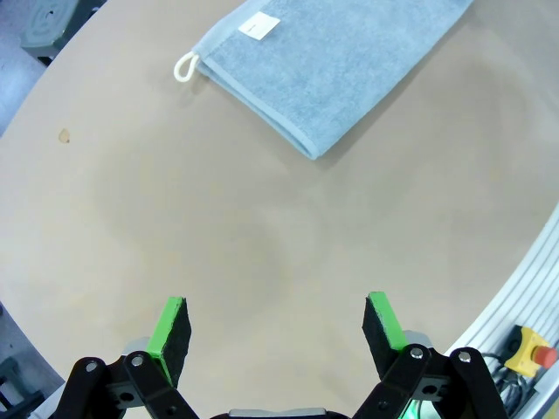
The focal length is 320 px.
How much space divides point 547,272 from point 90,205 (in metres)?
0.75

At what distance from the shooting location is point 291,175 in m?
0.30

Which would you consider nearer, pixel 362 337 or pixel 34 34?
pixel 362 337

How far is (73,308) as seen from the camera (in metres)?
0.31

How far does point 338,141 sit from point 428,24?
0.19 meters

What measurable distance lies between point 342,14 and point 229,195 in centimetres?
23.1

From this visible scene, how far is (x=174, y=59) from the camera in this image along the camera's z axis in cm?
29.5

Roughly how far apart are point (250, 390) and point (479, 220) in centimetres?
31.9

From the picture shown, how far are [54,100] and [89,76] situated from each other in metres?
0.06

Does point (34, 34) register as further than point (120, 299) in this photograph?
Yes

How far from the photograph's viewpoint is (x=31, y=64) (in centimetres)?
100.3

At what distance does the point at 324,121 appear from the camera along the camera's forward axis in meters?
0.30

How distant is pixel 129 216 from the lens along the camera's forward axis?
30.4 cm

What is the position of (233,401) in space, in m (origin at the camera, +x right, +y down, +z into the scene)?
(-0.052, 0.213, 0.316)

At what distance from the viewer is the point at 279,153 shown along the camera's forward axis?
0.30 m

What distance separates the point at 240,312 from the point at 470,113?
0.33 metres

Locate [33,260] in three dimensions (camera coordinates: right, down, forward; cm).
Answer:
(-30.5, 5.7, 30.7)

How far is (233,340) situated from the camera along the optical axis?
1.022 ft

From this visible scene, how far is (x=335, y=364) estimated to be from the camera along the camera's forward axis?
0.31 meters

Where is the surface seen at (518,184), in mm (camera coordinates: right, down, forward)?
(287, -36, 303)
